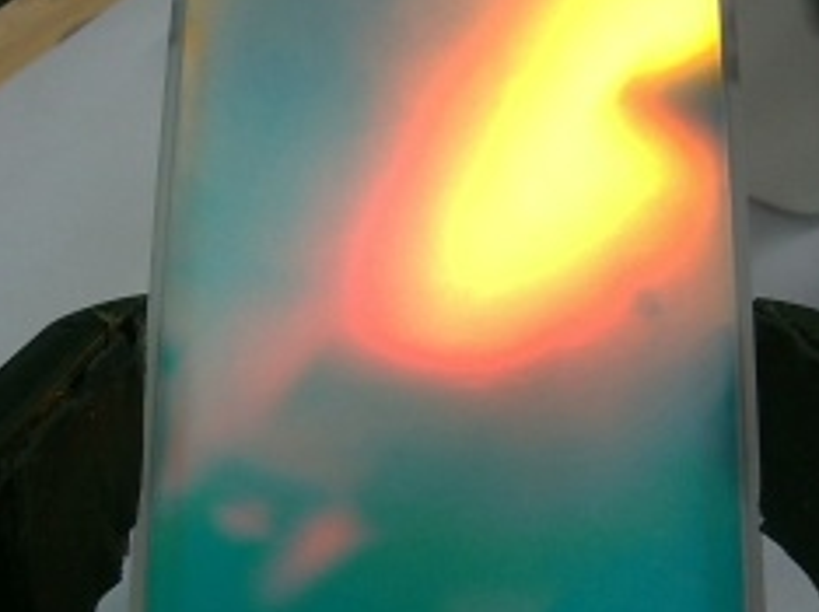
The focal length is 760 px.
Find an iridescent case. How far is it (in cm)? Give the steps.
Pixel: (442, 561)
Edge pixels: (155, 318), (740, 318)
Span in the image = 740 - 155 = 585 px
Physical span ≈ 6.2 cm
Depth = focal length * physical span / span in the image = 760 * 6.2 / 585 = 8.1 cm
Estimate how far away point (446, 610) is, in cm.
7.7
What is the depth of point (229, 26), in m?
0.083
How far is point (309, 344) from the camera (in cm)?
8.0
